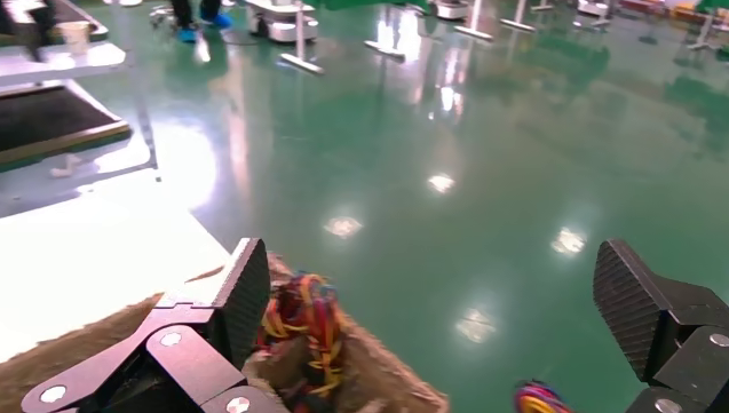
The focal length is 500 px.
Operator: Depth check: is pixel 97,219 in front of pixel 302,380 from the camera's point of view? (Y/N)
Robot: N
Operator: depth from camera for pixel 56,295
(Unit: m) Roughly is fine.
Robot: Around 0.84 m.
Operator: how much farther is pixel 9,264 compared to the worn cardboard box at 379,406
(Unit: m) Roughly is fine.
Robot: About 0.51 m further away.
